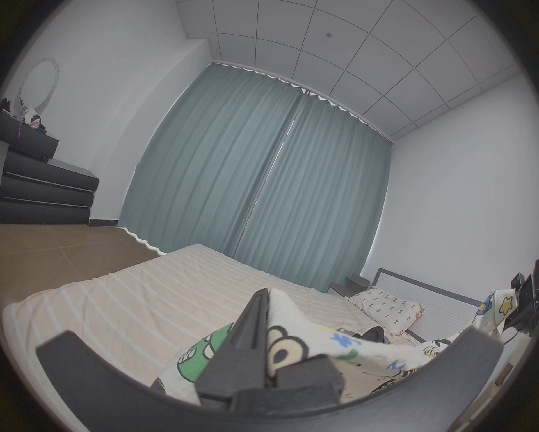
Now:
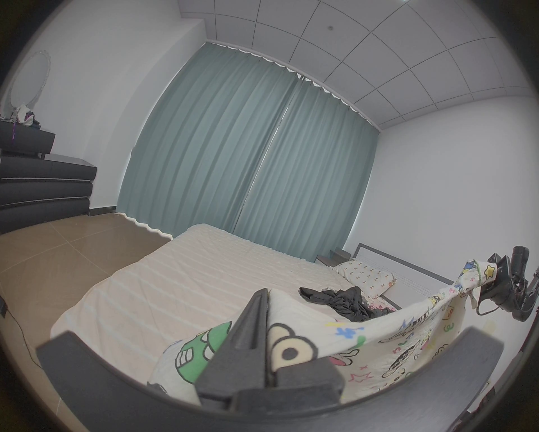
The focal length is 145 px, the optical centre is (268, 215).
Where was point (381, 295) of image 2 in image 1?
[407, 330]
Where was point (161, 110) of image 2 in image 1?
[167, 129]
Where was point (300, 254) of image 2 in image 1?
[310, 282]
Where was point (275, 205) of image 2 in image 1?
[281, 227]
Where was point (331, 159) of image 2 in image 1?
[342, 175]
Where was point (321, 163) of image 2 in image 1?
[331, 180]
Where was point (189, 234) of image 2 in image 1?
[175, 255]
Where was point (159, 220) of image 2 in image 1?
[159, 237]
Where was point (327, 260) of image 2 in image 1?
[342, 289]
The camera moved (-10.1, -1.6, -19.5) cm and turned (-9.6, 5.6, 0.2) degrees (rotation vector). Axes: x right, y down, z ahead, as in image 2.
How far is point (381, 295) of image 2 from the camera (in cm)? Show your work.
Match in image 1: (407, 330)
Lens distortion: too large to triangulate
Estimated depth ≈ 117.9 cm
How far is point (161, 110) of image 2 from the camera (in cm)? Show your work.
Match in image 1: (167, 129)
Lens distortion: too large to triangulate
Estimated depth ≈ 136.5 cm
